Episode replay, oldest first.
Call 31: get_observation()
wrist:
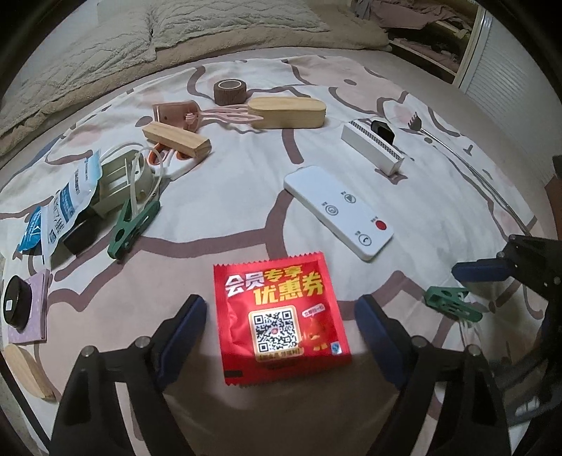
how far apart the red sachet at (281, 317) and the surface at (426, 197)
16.9 cm
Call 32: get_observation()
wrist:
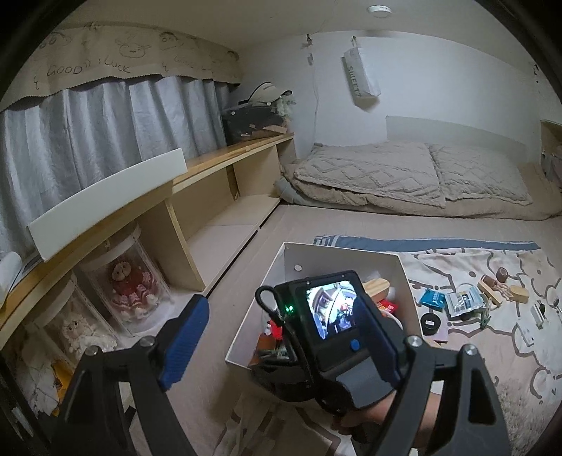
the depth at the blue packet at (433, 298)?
39.4 cm
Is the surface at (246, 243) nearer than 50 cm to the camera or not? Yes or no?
no
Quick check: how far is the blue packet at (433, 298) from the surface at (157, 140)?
98.2 cm
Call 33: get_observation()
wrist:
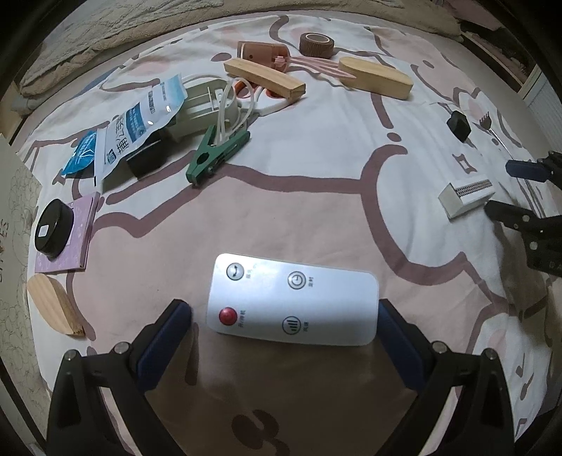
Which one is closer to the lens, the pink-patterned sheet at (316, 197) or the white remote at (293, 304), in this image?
the white remote
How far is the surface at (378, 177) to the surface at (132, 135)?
17.6 cm
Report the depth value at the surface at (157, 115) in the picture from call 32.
61.5 cm
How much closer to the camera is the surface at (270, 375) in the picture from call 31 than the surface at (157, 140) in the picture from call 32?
55.6 cm
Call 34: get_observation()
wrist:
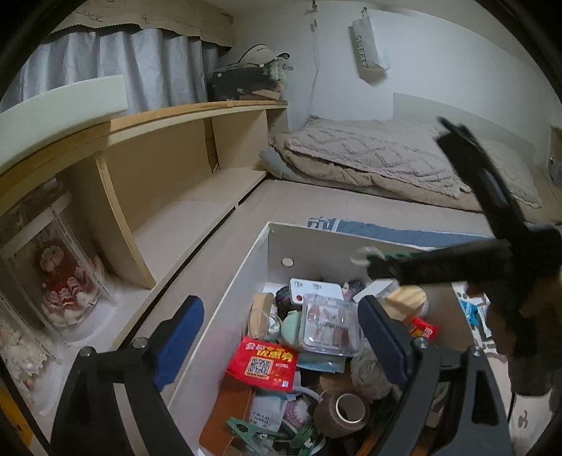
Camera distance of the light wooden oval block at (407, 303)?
22.3 cm
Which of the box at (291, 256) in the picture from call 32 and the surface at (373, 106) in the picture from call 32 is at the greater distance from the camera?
the surface at (373, 106) in the picture from call 32
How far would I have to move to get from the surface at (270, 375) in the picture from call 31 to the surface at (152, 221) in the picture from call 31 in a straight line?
12.6 cm
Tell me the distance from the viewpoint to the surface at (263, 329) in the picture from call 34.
25.6 cm
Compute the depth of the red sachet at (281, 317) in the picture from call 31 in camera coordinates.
10.4 cm
